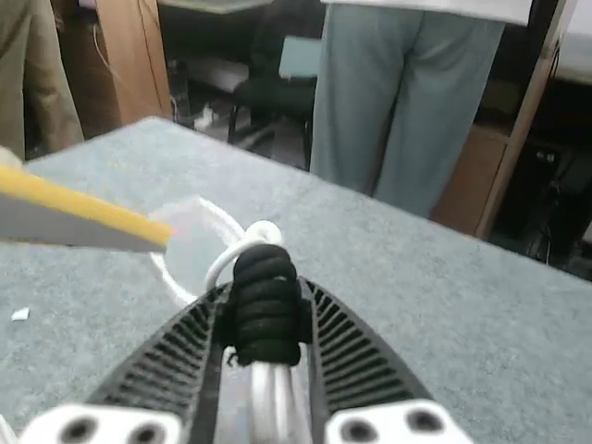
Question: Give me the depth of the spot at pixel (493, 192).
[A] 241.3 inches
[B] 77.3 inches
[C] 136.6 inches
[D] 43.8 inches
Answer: D

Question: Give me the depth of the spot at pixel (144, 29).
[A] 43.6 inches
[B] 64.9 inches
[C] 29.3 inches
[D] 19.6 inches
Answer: B

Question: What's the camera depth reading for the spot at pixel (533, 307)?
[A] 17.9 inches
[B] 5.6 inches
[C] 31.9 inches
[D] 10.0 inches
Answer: A

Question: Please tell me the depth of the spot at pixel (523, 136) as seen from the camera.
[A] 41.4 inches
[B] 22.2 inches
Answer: A

